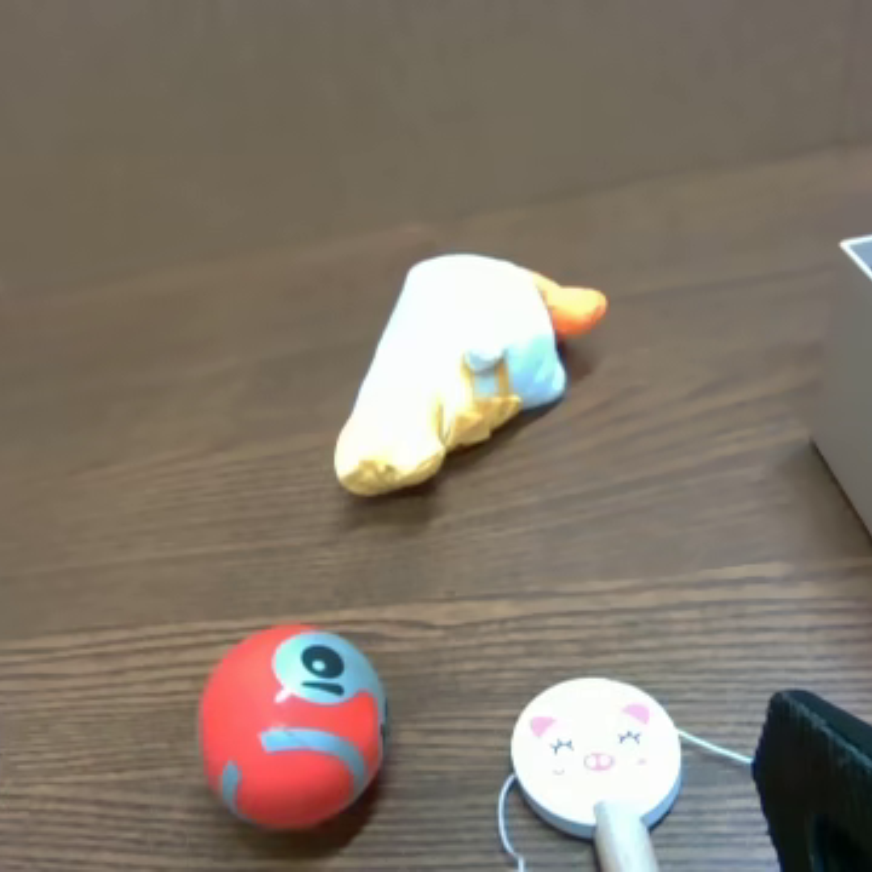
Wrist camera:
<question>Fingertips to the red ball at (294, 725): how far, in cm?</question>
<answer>about 13.4 centimeters</answer>
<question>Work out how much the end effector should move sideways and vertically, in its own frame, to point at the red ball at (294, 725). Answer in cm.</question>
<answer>2.4 centimeters to the left and 9.6 centimeters down</answer>
